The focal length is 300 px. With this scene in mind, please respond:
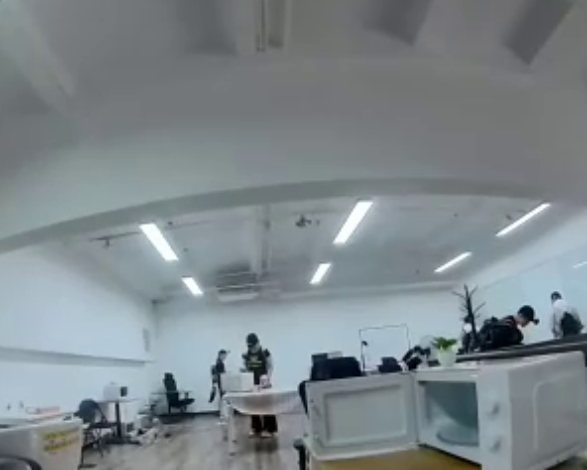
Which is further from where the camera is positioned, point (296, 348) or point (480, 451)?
point (296, 348)

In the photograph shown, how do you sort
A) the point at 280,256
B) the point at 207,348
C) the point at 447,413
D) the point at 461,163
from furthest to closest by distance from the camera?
the point at 280,256 → the point at 207,348 → the point at 461,163 → the point at 447,413

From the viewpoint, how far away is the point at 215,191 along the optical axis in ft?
6.23

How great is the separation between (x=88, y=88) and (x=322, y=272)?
4.54m

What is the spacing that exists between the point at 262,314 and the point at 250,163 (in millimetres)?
3914

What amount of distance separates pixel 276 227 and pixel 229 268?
1519mm

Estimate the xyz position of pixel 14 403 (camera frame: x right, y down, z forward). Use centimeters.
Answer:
(-295.5, 160.0, 199.1)

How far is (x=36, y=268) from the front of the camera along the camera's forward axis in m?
2.96

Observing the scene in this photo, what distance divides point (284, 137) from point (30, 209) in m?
1.86

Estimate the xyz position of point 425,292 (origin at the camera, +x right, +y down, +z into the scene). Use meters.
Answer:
(2.624, 1.019, 5.835)

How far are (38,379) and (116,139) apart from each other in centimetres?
294.7

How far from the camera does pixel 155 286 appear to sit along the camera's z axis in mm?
5291

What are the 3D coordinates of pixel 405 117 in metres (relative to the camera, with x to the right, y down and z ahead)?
(0.839, -0.895, 2.329)

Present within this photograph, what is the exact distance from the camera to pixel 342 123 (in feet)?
7.29

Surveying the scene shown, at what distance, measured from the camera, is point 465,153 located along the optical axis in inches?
89.75

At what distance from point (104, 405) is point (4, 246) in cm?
338.7

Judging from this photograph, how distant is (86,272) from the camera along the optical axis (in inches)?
157.39

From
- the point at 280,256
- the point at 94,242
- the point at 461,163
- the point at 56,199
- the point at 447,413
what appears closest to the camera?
the point at 447,413

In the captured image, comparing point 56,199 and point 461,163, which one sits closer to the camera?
point 56,199

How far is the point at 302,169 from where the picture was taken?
2.03 meters

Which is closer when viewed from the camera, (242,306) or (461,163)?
(461,163)

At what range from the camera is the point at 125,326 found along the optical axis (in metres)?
4.74

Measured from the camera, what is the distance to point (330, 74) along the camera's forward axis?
242.4cm
